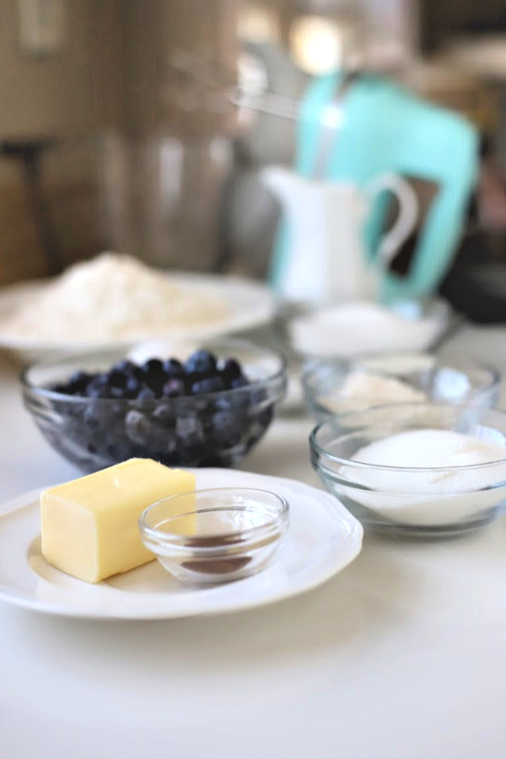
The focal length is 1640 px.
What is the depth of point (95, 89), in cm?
170.3
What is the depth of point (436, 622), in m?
0.80
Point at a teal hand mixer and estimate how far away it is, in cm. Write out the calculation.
Location: (384, 149)
Edges: (332, 73), (445, 272)
Size in the image = sqrt((445 - 332)**2 + (272 - 73)**2) = 229 px
Real size ~ 19.6 cm
Distance = focal length * real size / size in the image = 1640 * 19.6 / 229 = 140.4 cm
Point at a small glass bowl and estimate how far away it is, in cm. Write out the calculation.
Location: (401, 371)
Edges: (302, 383), (499, 379)
Size in the image = sqrt((499 - 302)**2 + (383 - 379)**2) = 197 px
Real size ~ 12.7 cm
Distance = focal length * real size / size in the image = 1640 * 12.7 / 197 = 105.7 cm
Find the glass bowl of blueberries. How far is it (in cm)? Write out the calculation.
Location: (158, 403)
Edges: (29, 411), (282, 398)
Size in the image = sqrt((282 - 29)**2 + (411 - 398)**2) = 253 px
Real size ~ 14.8 cm
Distance = focal length * real size / size in the image = 1640 * 14.8 / 253 = 95.9 cm
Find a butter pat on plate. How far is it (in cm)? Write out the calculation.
Location: (104, 518)
Edges: (45, 560), (177, 469)
Size in the image = sqrt((177 - 45)**2 + (560 - 469)**2) = 160 px
Real size ~ 7.9 cm
Distance = focal length * real size / size in the image = 1640 * 7.9 / 160 = 81.0 cm
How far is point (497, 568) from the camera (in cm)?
85.0
